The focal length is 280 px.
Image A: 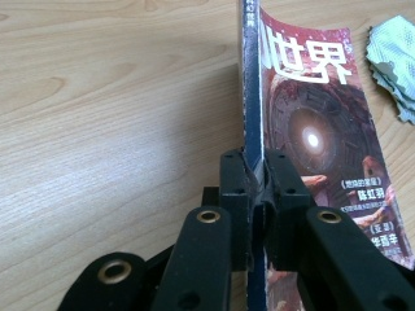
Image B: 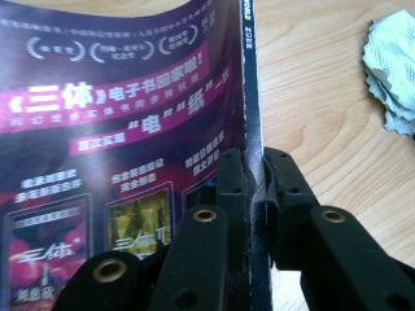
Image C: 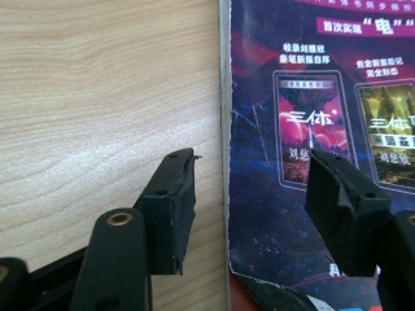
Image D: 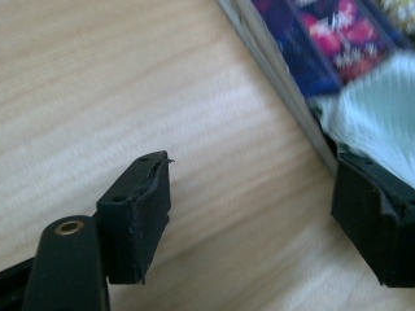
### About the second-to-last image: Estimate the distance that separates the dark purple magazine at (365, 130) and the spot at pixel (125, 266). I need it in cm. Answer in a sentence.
In the real scene, the dark purple magazine at (365, 130) and the spot at pixel (125, 266) are separated by 13.6 cm, point to point.

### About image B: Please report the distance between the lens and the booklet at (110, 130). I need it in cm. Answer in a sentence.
From where the picture was taken, the booklet at (110, 130) is about 18.2 cm away.

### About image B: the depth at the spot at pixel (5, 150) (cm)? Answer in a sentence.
The range from the camera to the spot at pixel (5, 150) is 16.9 cm.

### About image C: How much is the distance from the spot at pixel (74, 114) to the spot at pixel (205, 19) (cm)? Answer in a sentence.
As the crow flies, the spot at pixel (74, 114) to the spot at pixel (205, 19) is 8.7 cm.

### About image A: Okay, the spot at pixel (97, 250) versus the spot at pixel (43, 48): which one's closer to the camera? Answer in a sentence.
The nearer to the camera, of the spot at pixel (97, 250) and the spot at pixel (43, 48), is the spot at pixel (97, 250).

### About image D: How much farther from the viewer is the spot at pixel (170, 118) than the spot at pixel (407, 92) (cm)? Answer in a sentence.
Depth-wise, the spot at pixel (170, 118) exceeds the spot at pixel (407, 92) by 3.6 cm.

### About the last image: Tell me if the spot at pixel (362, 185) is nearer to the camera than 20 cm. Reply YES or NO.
YES

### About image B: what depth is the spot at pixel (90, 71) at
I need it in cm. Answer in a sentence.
The distance between the lens and the spot at pixel (90, 71) is 18.7 cm.

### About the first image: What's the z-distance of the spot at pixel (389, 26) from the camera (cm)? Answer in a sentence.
Relative to the camera, the spot at pixel (389, 26) sits at a depth of 30.0 cm.

